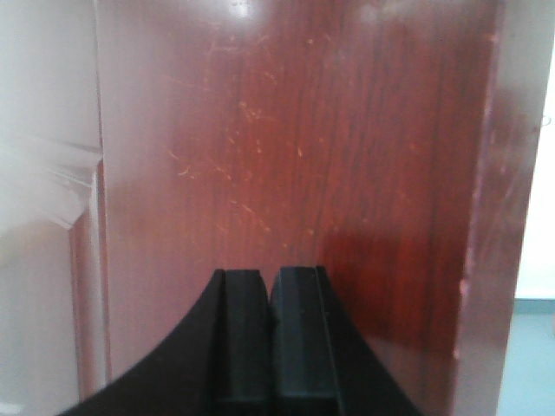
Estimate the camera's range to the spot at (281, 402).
Roughly 70 millimeters.
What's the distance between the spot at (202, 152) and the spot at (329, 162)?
Roughly 55 millimeters.
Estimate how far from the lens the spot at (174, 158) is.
Roughly 162 millimeters.
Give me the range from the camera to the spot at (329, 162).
Roughly 112 millimeters.
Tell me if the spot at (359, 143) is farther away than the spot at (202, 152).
Nope.
